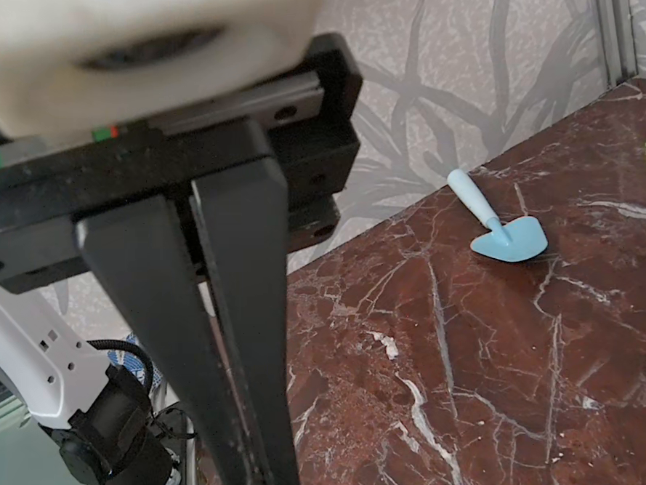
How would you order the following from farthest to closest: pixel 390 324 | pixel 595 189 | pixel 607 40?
pixel 607 40, pixel 595 189, pixel 390 324

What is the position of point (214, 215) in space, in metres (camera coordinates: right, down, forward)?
(-0.023, -0.005, 0.101)

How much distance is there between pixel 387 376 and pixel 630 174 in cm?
34.6

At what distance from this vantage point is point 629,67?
0.772 m

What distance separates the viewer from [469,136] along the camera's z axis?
791 mm

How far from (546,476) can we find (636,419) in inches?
2.98

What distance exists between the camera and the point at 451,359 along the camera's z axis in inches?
19.09

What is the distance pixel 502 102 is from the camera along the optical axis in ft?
2.565

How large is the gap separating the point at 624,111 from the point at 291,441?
0.723m

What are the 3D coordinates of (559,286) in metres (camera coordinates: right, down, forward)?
(0.224, 0.040, 0.502)

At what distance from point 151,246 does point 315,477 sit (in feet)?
1.308

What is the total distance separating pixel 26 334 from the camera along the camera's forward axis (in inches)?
14.50

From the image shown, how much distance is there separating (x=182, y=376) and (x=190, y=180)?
3.8 cm

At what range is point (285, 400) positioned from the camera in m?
0.105

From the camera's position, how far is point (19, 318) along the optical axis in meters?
0.363

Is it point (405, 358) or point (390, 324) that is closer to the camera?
point (405, 358)

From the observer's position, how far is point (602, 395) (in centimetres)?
40.2

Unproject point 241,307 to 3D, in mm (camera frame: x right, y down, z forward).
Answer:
(-18, 13, 102)

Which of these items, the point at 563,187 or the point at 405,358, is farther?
the point at 563,187

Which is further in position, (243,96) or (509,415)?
(509,415)

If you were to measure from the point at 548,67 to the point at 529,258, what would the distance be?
0.367m

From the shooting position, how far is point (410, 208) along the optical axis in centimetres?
71.6

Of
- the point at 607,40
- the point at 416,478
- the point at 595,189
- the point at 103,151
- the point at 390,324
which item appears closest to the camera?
the point at 103,151
